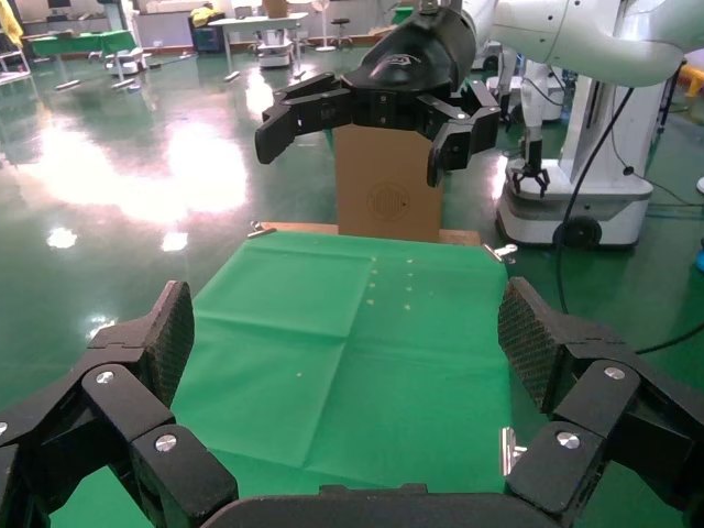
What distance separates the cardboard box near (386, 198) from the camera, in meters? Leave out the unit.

1.85

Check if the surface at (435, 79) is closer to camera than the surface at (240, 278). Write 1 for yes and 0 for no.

1

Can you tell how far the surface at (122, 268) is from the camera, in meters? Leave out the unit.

2.36

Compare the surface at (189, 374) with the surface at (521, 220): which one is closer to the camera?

surface at (189, 374)

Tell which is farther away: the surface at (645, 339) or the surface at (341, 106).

surface at (645, 339)

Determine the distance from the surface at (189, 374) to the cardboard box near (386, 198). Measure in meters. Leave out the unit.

1.24

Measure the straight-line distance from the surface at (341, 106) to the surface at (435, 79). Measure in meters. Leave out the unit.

0.07

